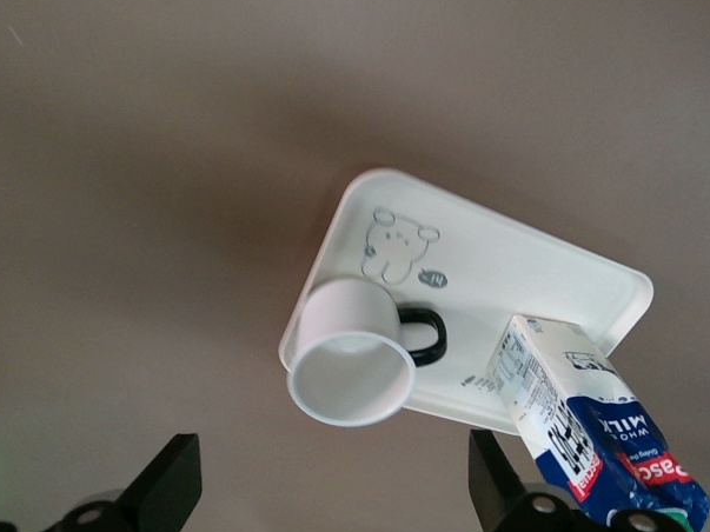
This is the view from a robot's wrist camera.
Seen from the camera, the cup seen at <351, 365> lies at a depth of 16.9 inches.
The vector from point <197, 511> to point <692, 110> has a length of 25.2 inches.
Along the camera's viewing axis, point <485, 311> is 16.6 inches out.
The camera's distance to point <197, 511> comes out to 21.3 inches.
When point <682, 473> and point <455, 304> are compared by distance to the camera, the closer is point <682, 473>.
Going straight from point <485, 311> to the cup seen at <351, 365> covers 5.3 inches.
The actual distance between point <140, 261> and point <455, 304> is close to 10.8 inches.
